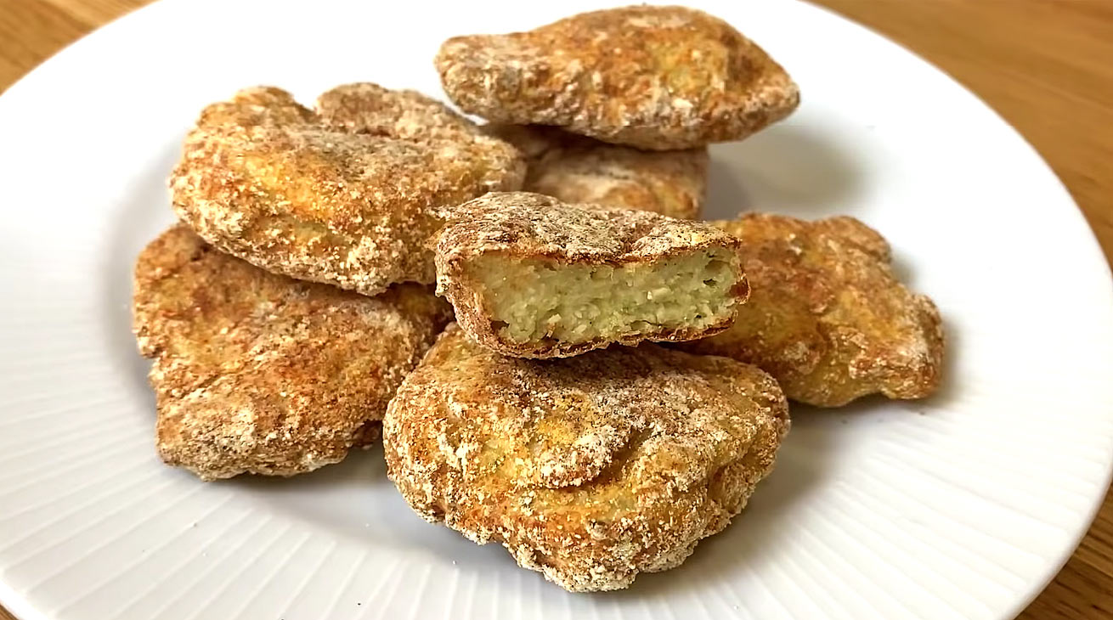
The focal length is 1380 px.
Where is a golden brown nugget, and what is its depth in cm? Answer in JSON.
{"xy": [584, 452], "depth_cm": 21.6}
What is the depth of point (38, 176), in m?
0.278
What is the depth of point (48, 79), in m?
0.300
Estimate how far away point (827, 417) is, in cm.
25.3
